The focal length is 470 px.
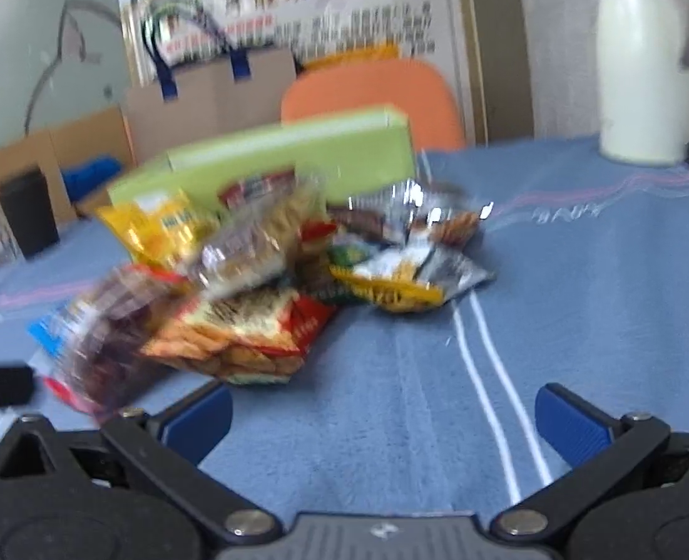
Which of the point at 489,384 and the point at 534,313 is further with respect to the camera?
the point at 534,313

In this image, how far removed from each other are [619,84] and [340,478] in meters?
0.524

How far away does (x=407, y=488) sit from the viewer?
0.562ft

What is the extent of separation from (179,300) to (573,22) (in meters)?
0.931

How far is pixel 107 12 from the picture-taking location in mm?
1138

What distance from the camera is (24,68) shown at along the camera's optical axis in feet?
3.994

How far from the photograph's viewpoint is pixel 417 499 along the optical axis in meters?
0.165

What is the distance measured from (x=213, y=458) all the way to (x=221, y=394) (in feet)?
0.351

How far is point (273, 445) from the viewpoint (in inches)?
8.17

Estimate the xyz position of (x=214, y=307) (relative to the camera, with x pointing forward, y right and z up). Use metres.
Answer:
(0.250, -0.072, -0.015)

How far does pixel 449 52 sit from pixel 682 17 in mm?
844

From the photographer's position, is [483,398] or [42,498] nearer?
[42,498]

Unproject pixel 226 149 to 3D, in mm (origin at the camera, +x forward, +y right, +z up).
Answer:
(539, -146, 157)

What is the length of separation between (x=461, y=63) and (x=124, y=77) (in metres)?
1.017

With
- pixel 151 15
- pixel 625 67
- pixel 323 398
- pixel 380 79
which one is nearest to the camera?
pixel 323 398

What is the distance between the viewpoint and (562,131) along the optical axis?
98.6 cm

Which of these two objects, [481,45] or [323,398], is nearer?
[323,398]

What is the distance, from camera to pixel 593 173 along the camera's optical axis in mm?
452

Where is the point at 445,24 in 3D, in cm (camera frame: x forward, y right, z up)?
(110.2, 26.1, 69.4)

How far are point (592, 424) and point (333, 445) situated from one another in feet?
0.430

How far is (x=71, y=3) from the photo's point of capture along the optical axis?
1.120 metres

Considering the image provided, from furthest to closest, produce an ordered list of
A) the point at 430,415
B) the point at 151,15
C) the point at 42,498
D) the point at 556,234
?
1. the point at 151,15
2. the point at 556,234
3. the point at 430,415
4. the point at 42,498

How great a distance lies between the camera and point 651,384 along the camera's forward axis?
17.7 cm
